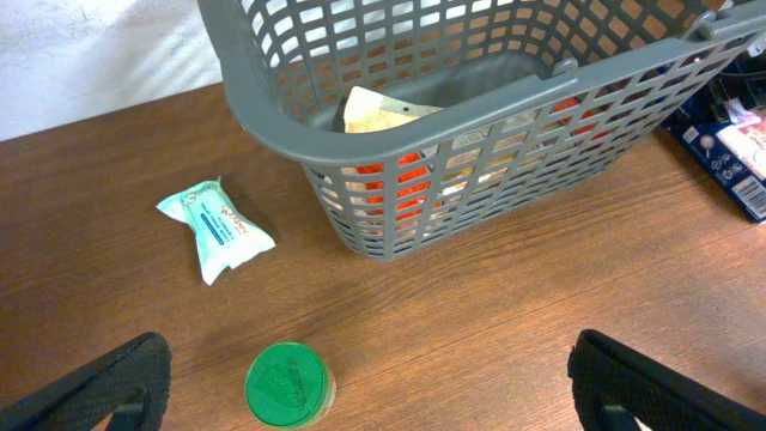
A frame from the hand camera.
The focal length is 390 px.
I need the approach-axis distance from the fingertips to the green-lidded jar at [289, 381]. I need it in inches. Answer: Approx. 6.1 inches.
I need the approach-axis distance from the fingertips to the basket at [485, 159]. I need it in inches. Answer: Approx. 7.7 inches.
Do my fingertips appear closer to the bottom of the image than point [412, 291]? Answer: Yes.
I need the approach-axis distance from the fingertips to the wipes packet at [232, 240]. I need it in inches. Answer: Approx. 12.3 inches.
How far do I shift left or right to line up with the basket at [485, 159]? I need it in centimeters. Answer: From here, 7.2 centimeters to the right.
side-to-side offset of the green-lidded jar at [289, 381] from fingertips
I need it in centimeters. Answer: 7.7 centimeters to the left to line up with the green-lidded jar at [289, 381].
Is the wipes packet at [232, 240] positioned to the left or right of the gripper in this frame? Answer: That's left.
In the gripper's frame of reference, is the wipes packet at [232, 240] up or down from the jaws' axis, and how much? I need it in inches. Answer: For the arm to point straight at the wipes packet at [232, 240], its up/down shift in the gripper frame is 5.8 inches down.
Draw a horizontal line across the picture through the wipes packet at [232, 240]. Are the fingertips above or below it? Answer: The fingertips appear below the wipes packet at [232, 240] in the picture.
